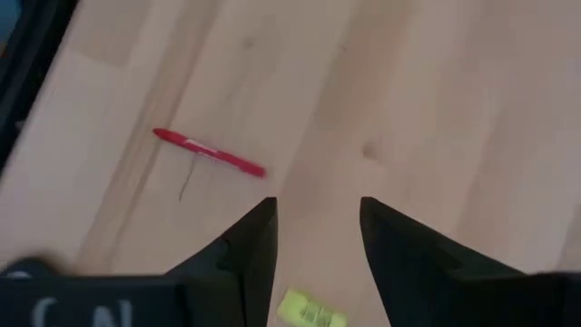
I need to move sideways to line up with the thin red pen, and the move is 2.7 in to the left.
